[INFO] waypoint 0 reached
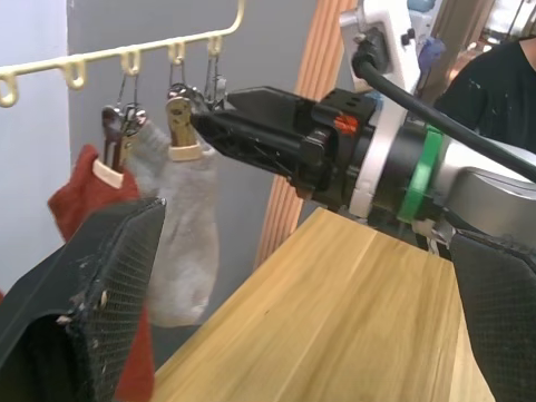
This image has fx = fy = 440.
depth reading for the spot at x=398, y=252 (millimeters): 649
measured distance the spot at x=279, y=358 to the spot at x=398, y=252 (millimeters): 287
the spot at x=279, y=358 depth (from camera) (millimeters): 443
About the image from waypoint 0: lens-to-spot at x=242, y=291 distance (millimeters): 531
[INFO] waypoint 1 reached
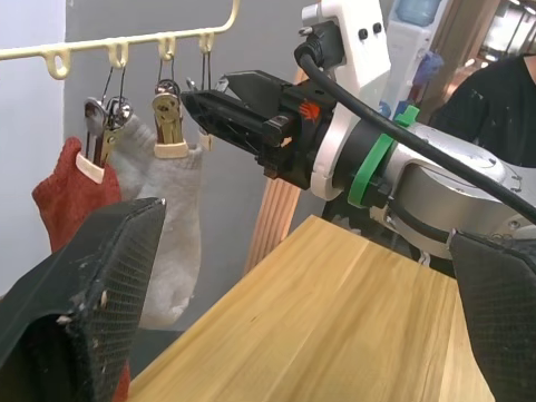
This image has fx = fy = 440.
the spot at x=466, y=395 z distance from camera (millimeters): 438
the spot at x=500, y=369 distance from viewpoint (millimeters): 82
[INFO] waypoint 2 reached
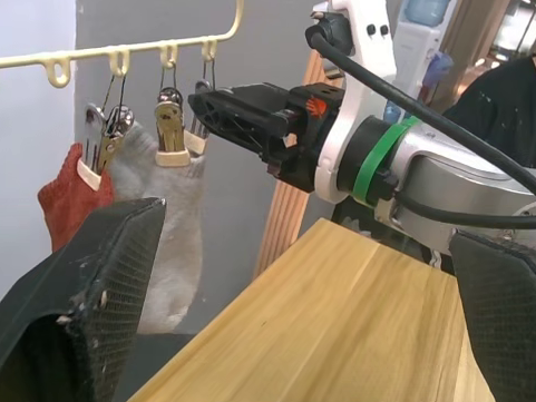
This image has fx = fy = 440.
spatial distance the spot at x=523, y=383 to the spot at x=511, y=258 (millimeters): 22
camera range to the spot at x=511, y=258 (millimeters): 81
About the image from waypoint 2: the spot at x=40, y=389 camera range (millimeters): 63
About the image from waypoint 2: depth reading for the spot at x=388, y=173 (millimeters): 237
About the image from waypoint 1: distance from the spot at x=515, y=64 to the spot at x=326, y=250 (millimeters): 606
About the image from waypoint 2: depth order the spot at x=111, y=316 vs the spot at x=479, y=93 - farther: spot at x=479, y=93
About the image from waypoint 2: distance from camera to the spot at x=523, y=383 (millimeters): 75
